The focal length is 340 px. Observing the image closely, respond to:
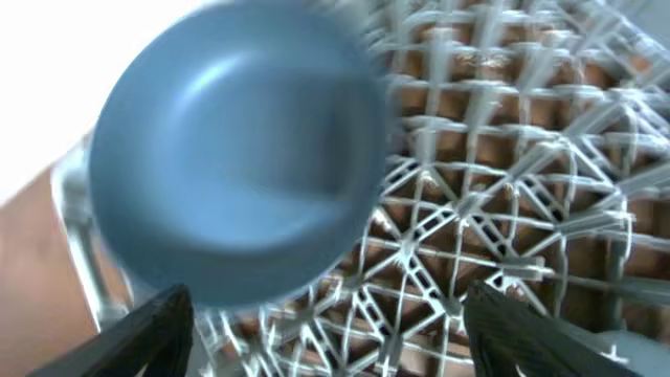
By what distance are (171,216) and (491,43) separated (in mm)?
305

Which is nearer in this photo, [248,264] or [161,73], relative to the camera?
[248,264]

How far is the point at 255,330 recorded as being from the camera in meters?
0.303

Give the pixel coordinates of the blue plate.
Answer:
(236, 157)

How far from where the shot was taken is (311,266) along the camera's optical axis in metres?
0.205

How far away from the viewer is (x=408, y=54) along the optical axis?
32.1 cm

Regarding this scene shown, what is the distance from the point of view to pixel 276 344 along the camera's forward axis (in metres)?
0.292

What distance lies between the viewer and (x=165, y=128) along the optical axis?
253mm

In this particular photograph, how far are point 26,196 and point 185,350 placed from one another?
1.544ft

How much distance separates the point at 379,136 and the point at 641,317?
231mm

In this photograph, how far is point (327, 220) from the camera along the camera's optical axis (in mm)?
219

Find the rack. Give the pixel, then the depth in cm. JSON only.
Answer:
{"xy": [503, 157], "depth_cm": 28.8}

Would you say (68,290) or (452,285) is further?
(68,290)

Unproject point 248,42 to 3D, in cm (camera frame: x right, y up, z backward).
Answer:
(-6.1, 10.6, -24.9)

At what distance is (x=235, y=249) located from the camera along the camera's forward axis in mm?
231

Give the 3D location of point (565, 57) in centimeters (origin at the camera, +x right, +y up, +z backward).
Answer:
(20.2, 11.2, -29.1)

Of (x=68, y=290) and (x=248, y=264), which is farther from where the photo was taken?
(x=68, y=290)

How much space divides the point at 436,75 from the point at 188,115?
8.40 inches

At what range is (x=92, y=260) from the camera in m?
0.263
